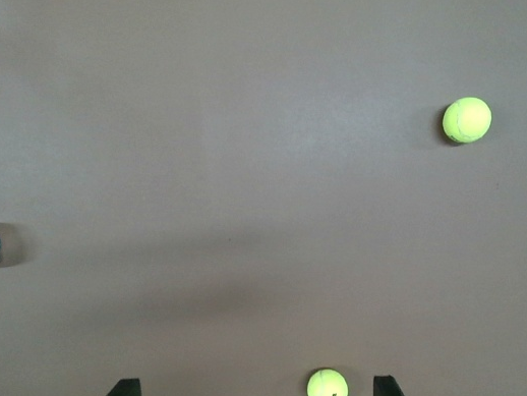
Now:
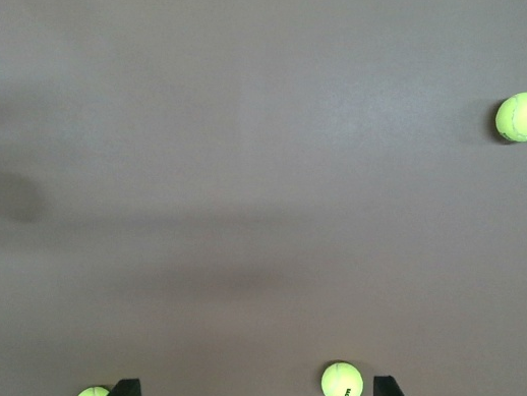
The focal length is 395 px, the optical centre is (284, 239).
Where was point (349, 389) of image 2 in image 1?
[335, 394]
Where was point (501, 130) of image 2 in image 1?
[448, 134]
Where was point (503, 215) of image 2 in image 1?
[460, 211]
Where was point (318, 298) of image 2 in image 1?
[296, 309]
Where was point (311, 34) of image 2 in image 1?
[264, 58]
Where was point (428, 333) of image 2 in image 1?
[405, 331]
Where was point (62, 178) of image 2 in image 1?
[30, 215]
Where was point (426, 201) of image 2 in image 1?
[388, 205]
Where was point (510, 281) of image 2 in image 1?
[474, 273]
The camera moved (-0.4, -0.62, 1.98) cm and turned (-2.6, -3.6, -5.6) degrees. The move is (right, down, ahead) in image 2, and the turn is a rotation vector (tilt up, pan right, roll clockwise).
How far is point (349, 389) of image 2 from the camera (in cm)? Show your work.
Match in image 1: (335, 394)
Lens distortion: small
With the camera's turn undone = (335, 394) rotated by (2.6, 3.6, 5.6) degrees = (345, 380)
Shift in y = 380 - 389 = -9 px, too small to triangulate
Estimated depth ≈ 63.2 cm
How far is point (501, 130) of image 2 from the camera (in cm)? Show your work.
Match in image 1: (448, 134)
Lens distortion: small
With the camera's turn undone = (448, 134) rotated by (2.6, 3.6, 5.6) degrees = (491, 130)
Shift in x = 491 - 501 = -10 px
Pixels from centre = 491 - 284 = 207 px
Depth = (focal length · move right - pixels from centre · move ahead) / shift = (395 · (-0.4) - 207 · 1.98) / (-10) = (-158 - 409.86) / (-10) = -567.86 / (-10) = 56.8 cm
